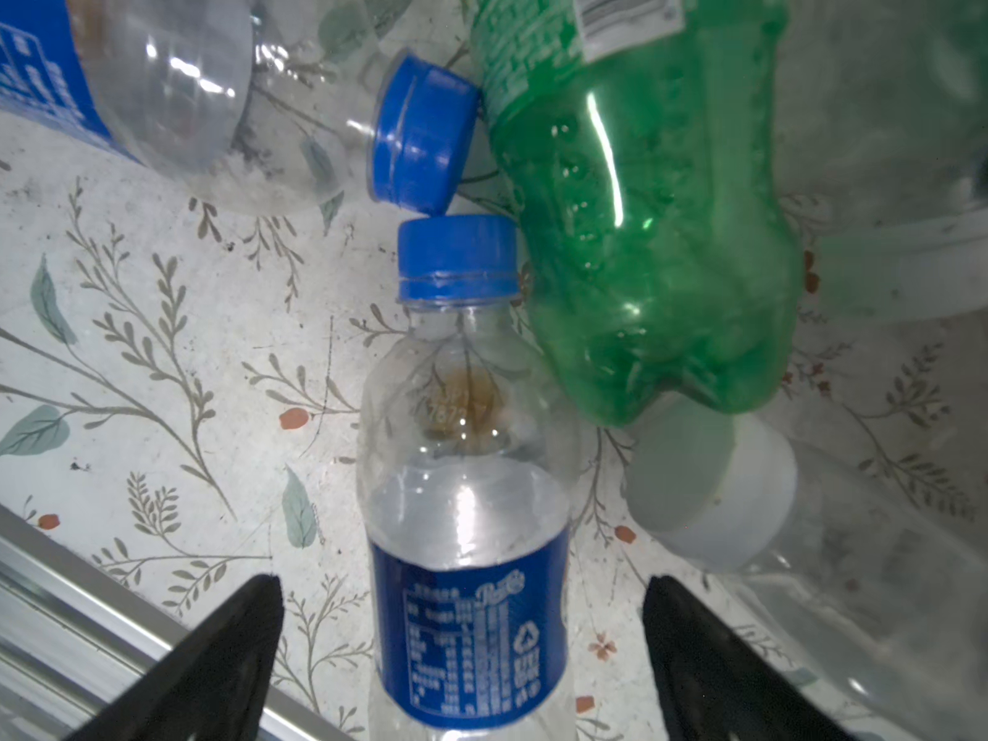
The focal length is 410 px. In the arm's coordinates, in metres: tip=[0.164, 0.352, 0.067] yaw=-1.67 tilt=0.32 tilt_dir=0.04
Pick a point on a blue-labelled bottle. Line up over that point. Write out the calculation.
Blue-labelled bottle: pixel (465, 507)
Where the gripper would land: (460, 598)
Error right in the image: about 0.001 m
Error up in the image: about 0.020 m
Image right, in the arm's axes = (cos(yaw), sin(yaw)) = (cos(-1.67), sin(-1.67)) = (-0.099, -0.995)
Image up, in the arm's axes = (-sin(yaw), cos(yaw)) = (0.995, -0.099)
Move = error right * image right + error up * image up = 0.001 * (-0.099, -0.995) + 0.020 * (0.995, -0.099) = (0.020, -0.003) m
New position = tip + move = (0.164, 0.352) + (0.020, -0.003) = (0.184, 0.349) m
Distance to move = sqrt(0.020^2 + (-0.003)^2) = 0.02022 m
Already lined up (within 0.02 m)? 0.02022 >= 0.02, so no
